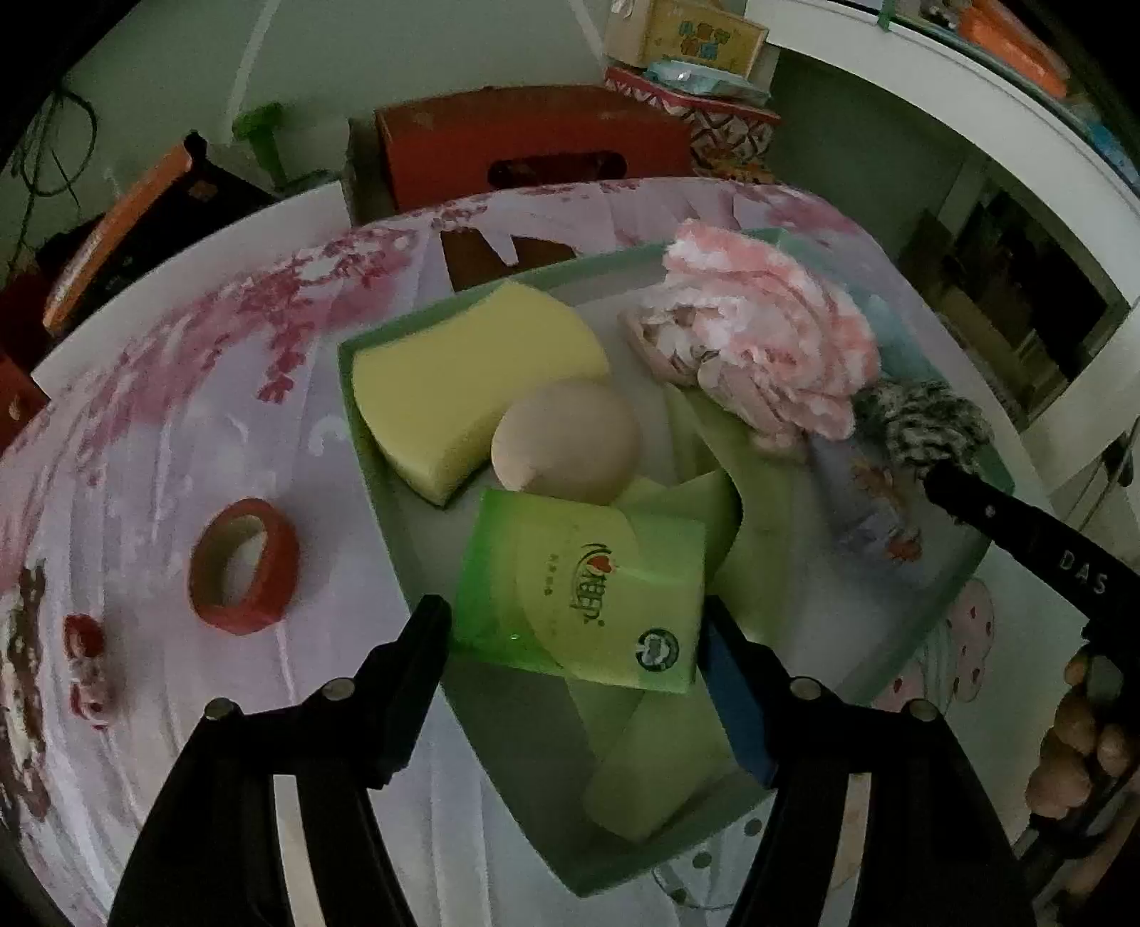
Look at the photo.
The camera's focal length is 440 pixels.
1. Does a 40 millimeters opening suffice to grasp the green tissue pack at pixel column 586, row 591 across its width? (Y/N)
N
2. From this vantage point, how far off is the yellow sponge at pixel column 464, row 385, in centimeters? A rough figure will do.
16
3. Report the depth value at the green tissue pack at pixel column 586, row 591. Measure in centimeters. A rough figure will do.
10
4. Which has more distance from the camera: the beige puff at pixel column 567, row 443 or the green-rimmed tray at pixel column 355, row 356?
green-rimmed tray
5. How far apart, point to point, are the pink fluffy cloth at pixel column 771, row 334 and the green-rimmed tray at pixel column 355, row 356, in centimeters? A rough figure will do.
17
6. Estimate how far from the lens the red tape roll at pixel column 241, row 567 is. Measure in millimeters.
148
